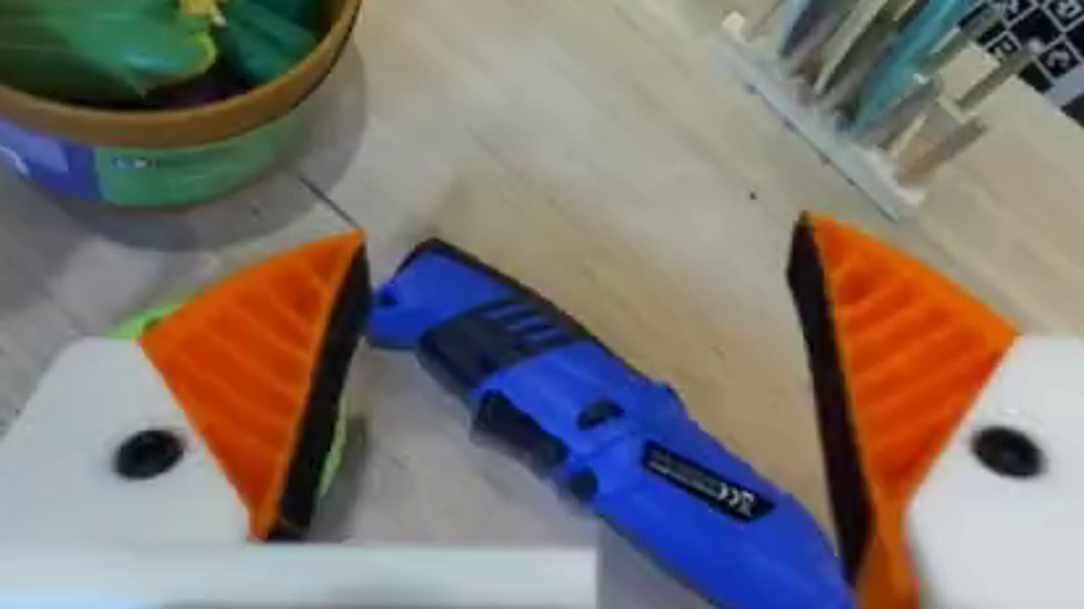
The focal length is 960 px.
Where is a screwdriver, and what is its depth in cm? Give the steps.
Location: (604, 444)
Edges: (579, 503), (665, 387)
Size in pixels = √((665 − 579)² + (503 − 387)²) = 144 px
Physical size ≈ 5.1 cm
Depth = focal length × physical size / size in pixels = 960 × 5.1 / 144 = 34.0 cm
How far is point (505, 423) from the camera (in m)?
0.340
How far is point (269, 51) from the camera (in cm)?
31.6
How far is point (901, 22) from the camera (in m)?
0.410
